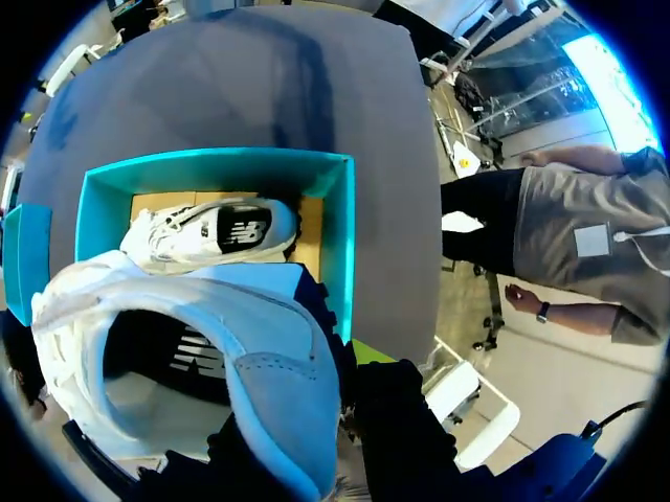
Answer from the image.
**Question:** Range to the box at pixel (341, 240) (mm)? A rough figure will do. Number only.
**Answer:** 231

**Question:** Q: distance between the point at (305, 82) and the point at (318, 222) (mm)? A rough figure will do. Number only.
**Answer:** 294

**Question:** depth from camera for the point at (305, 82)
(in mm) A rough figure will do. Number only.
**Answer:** 337

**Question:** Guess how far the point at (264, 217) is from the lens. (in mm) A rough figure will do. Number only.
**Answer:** 281

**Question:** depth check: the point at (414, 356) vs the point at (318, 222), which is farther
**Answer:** point at (414, 356)

